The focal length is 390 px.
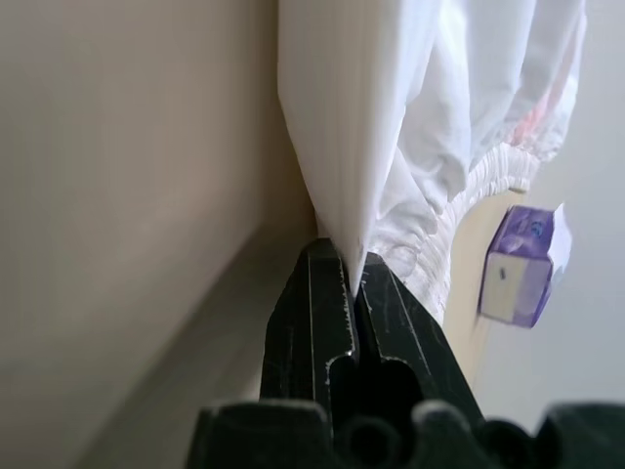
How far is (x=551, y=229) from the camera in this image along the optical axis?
0.399 m

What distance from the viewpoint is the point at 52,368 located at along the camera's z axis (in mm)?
70

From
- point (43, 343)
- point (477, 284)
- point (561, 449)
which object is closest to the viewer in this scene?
point (561, 449)

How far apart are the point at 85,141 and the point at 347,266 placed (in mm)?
51

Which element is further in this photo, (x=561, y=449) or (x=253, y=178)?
(x=253, y=178)

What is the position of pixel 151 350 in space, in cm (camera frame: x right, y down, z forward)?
(-2.9, 2.1, 7.1)

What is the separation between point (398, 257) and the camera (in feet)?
0.366

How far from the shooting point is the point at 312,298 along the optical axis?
0.066 metres

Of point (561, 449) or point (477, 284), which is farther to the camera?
point (477, 284)

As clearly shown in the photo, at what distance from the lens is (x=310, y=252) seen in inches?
2.94

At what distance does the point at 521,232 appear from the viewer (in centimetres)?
40.4

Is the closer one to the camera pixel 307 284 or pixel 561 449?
pixel 561 449

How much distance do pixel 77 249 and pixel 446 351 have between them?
0.217 ft

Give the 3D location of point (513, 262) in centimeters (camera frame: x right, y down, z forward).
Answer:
(20.4, 2.7, 38.3)

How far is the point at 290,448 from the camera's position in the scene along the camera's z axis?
4.4cm

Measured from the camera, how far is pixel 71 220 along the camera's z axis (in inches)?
2.65

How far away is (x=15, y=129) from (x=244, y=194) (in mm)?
39

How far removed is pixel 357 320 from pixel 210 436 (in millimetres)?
31

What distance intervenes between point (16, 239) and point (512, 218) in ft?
1.511

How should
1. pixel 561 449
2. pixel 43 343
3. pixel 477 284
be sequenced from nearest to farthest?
pixel 561 449
pixel 43 343
pixel 477 284

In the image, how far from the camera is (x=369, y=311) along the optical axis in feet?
0.214

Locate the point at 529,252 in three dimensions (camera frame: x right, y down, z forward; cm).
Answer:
(21.5, 1.7, 37.4)
